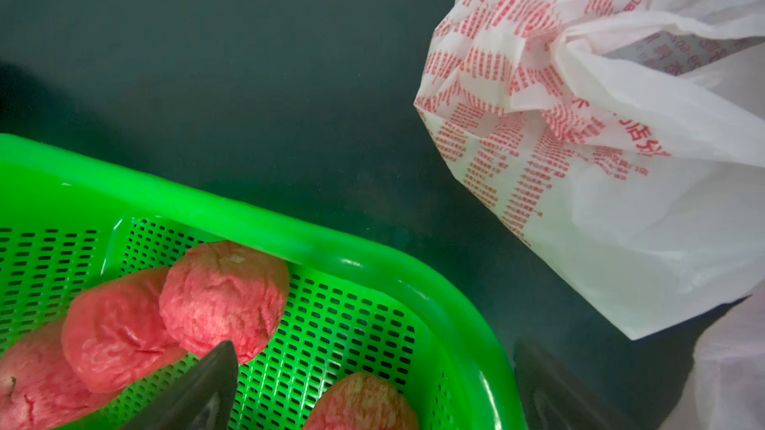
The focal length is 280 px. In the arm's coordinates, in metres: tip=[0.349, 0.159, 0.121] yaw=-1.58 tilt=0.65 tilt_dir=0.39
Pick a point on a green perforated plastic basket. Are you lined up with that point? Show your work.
Green perforated plastic basket: at (68, 220)
Spot straight below the gripper: (408, 298)
Error right in the image: about -0.280 m
Error up in the image: about 0.052 m
Image right, in the arm's axes = (cos(yaw), sin(yaw)) = (cos(-1.58), sin(-1.58)) = (-0.009, -1.000)
Image up, in the arm's axes = (-sin(yaw), cos(yaw)) = (1.000, -0.009)
Move = error right * image right + error up * image up = -0.280 * (-0.009, -1.000) + 0.052 * (1.000, -0.009) = (0.055, 0.280) m
Target = tip + move = (0.349, 0.159) + (0.055, 0.280) = (0.404, 0.439) m
Length of the move = sqrt(0.055^2 + 0.280^2) = 0.285 m
Lined up (within 0.02 m)? 0.285 >= 0.02, so no
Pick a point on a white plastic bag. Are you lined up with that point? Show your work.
White plastic bag: at (611, 156)
Spot straight below the gripper: (408, 298)
Error right in the image: about 0.097 m
Error up in the image: about 0.073 m
Image right, in the arm's axes = (cos(yaw), sin(yaw)) = (cos(-1.58), sin(-1.58)) = (-0.009, -1.000)
Image up, in the arm's axes = (-sin(yaw), cos(yaw)) = (1.000, -0.009)
Move = error right * image right + error up * image up = 0.097 * (-0.009, -1.000) + 0.073 * (1.000, -0.009) = (0.072, -0.098) m
Target = tip + move = (0.349, 0.159) + (0.072, -0.098) = (0.421, 0.061) m
Length of the move = sqrt(0.072^2 + (-0.098)^2) = 0.122 m
Lined up (within 0.02 m)? 0.122 >= 0.02, so no
